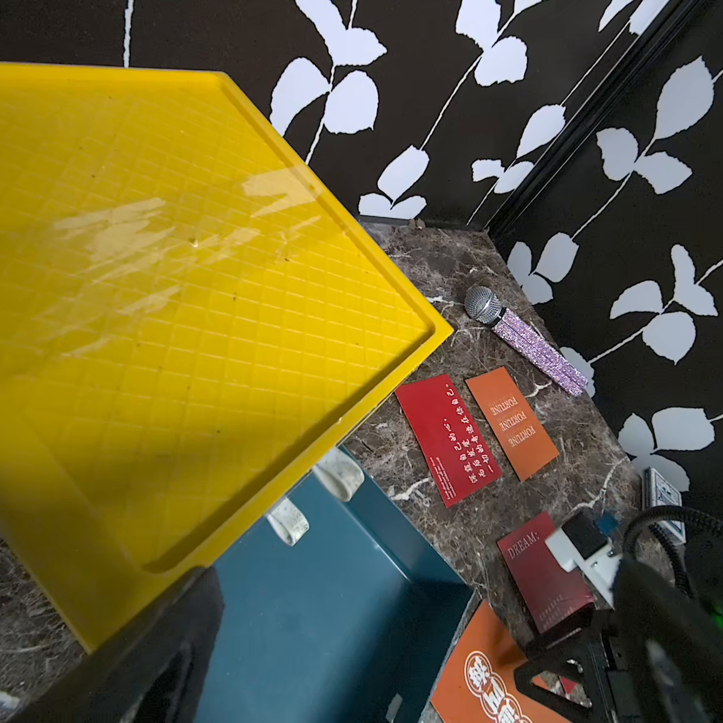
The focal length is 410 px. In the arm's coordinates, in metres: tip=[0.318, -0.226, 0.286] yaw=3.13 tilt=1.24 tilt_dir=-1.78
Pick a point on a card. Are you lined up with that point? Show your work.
Card: pixel (463, 465)
Spot straight below the gripper: (332, 618)
Offset right in the picture ≈ 0.224 m
Offset up in the picture ≈ 0.197 m
Picture right, in the arm's axes = (cos(yaw), sin(yaw)) = (cos(3.13), sin(3.13)) = (-1.000, 0.012)
Picture up, in the arm's axes = (-sin(yaw), cos(yaw)) = (-0.012, -1.000)
Move = offset right × picture right + offset up × picture up = 0.224 × (-1.000, 0.012) + 0.197 × (-0.012, -1.000) = (-0.226, -0.194) m
New position = tip + move = (0.318, -0.226) + (-0.226, -0.194) = (0.092, -0.420) m
Distance to move = √((-0.226)² + (-0.194)²) = 0.298 m
Lined up (within 0.02 m)? 0.298 ≥ 0.02, so no
